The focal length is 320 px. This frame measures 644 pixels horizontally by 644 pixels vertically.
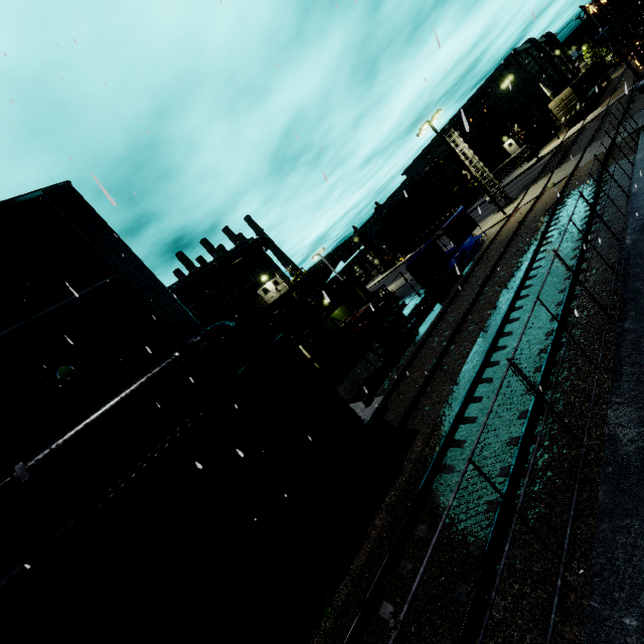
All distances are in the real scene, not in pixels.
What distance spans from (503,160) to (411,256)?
23.2 metres

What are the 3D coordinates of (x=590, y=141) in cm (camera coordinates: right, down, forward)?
(2144, -1444, 2575)

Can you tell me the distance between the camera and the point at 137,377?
11.5 meters

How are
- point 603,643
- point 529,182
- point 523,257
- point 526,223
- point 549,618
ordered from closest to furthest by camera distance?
point 603,643
point 549,618
point 523,257
point 526,223
point 529,182

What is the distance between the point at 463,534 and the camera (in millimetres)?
5934

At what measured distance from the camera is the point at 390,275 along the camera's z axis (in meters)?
59.6

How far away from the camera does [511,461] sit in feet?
21.1

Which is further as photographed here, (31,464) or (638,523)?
(31,464)

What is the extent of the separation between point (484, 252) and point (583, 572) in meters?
19.8

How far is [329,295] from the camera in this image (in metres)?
26.8

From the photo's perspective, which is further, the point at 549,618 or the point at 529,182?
the point at 529,182

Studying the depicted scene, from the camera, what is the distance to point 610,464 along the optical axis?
17.1 ft

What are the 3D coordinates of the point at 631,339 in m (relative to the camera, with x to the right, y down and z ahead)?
(6.89, 0.39, 7.17)

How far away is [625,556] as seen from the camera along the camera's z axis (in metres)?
4.16

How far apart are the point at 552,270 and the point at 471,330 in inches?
141

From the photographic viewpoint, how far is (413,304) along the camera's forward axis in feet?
83.1

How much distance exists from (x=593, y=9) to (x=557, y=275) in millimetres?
37560

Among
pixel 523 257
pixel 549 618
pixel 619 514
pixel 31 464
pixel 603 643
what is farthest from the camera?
pixel 523 257

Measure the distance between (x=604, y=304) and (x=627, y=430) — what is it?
4333 millimetres

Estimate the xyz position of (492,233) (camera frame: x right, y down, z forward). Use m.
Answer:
(13.31, -6.87, 25.12)

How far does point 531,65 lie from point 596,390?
86.6 m

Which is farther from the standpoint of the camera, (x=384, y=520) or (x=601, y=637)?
(x=384, y=520)

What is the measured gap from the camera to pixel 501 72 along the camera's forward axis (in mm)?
62750
